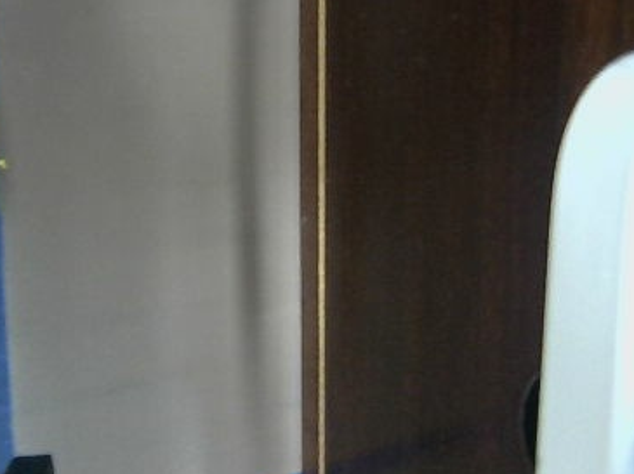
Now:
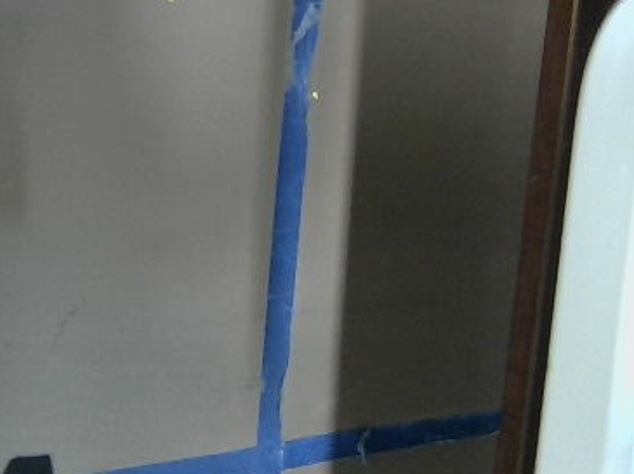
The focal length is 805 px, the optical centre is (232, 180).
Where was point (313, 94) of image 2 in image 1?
out of view
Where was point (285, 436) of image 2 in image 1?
out of view
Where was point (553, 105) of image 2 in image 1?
[311, 137]
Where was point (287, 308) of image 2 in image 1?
[3, 408]
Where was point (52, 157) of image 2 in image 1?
out of view
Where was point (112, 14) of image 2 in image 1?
out of view
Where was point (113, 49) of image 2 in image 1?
out of view
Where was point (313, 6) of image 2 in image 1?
out of view
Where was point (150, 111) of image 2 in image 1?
out of view
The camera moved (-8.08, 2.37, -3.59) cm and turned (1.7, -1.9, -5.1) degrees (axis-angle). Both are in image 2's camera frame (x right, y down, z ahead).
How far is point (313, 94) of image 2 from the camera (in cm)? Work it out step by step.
Same point in image 1: out of view, so can't triangulate
Depth ≈ 25.5 cm
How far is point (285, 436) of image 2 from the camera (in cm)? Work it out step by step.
Same point in image 1: out of view, so can't triangulate
Depth ≈ 27.0 cm
